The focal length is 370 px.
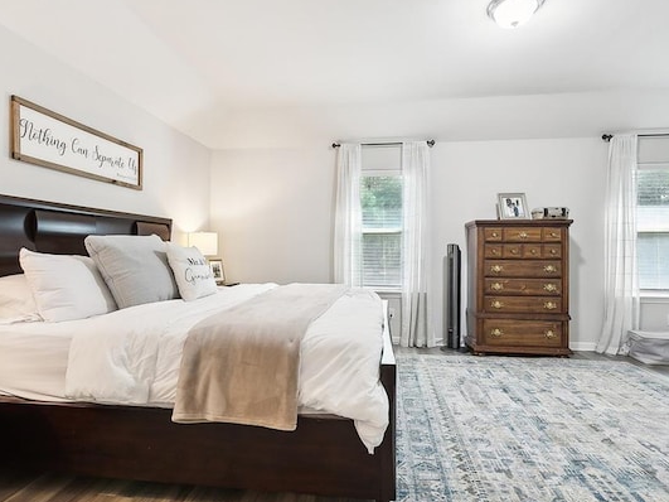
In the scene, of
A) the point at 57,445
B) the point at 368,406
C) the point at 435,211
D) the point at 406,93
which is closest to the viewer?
the point at 368,406

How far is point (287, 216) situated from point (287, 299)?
91.5 inches

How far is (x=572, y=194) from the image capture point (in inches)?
161

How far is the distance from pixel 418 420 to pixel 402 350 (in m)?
1.77

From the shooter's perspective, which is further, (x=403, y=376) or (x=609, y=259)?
(x=609, y=259)

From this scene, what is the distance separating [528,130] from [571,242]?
132cm

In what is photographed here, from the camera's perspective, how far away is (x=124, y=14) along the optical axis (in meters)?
2.37

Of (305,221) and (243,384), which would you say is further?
(305,221)

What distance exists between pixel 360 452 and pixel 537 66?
324cm

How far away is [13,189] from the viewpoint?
2.08 metres

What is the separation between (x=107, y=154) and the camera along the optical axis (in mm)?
2784

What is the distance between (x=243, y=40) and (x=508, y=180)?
310 cm

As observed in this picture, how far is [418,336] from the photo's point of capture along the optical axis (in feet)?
13.6

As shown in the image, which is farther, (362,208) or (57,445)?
(362,208)

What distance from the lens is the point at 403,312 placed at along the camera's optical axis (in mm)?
4176

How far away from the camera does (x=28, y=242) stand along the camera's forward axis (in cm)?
212

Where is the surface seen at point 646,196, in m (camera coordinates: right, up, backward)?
(3.36, 0.59, -3.96)

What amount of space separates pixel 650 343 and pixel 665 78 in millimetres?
2419

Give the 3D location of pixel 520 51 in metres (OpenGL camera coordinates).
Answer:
(1.42, 1.52, -2.83)

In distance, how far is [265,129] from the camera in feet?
13.9

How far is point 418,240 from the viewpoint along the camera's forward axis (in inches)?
164

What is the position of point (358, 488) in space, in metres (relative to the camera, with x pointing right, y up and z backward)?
(0.09, -0.92, -1.43)

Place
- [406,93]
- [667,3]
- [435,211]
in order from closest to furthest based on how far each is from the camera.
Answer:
1. [667,3]
2. [406,93]
3. [435,211]
